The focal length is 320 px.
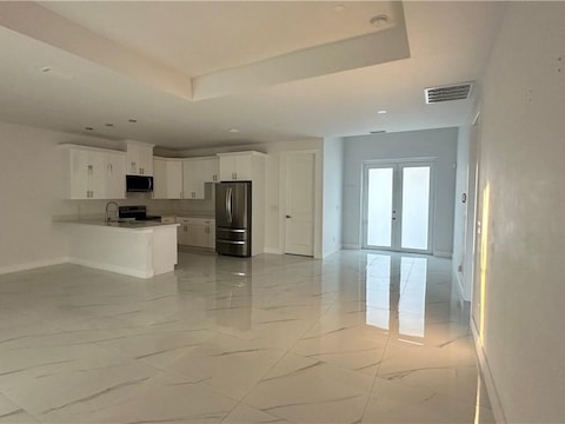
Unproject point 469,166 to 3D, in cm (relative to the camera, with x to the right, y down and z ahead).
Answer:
(265, -65, 472)

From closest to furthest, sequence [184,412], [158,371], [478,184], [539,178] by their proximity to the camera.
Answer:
[539,178], [184,412], [158,371], [478,184]

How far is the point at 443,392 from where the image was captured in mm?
2392

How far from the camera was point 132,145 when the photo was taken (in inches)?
283

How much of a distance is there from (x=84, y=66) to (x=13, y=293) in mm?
3468

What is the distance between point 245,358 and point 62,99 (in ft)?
12.7

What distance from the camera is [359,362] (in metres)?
2.78

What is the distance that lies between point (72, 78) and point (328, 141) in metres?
5.26

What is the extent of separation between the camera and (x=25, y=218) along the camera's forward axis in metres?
5.66

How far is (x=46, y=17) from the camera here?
2511 millimetres

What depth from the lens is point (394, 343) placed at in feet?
10.4

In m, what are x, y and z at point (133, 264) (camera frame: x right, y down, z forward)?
(-2.58, 0.90, 5.46)

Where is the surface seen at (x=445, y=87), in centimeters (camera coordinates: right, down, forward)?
(181, -139, 369)

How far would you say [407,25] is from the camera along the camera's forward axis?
236 cm

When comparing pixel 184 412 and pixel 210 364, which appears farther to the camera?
pixel 210 364

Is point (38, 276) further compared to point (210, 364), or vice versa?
point (38, 276)

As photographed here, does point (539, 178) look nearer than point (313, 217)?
Yes

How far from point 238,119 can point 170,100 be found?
133 cm

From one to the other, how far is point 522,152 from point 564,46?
0.66 m

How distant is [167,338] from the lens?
313 cm

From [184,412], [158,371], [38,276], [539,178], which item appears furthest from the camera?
[38,276]

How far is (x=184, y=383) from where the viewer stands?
2.40 metres

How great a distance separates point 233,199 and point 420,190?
4525mm
